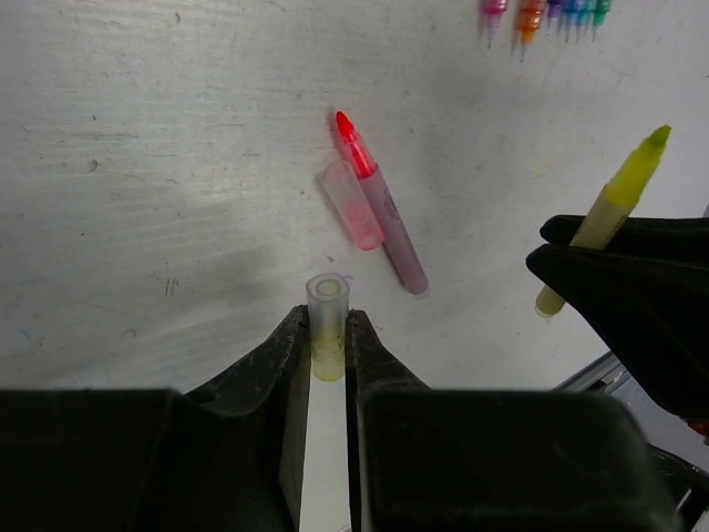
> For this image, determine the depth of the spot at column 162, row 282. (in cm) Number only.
14.3
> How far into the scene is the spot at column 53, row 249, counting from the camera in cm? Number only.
11.9
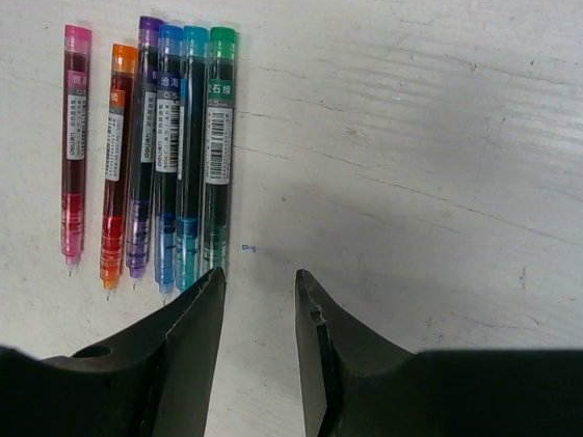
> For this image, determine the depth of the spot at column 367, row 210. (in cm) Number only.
15.4
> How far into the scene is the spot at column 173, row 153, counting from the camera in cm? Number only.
16.9
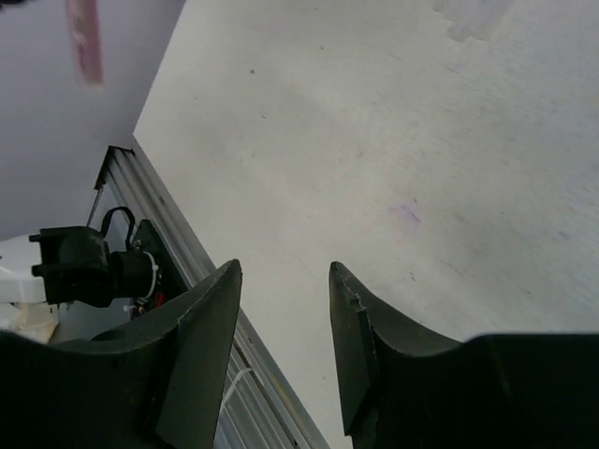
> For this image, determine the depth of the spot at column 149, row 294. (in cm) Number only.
49.4
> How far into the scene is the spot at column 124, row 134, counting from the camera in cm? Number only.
69.1
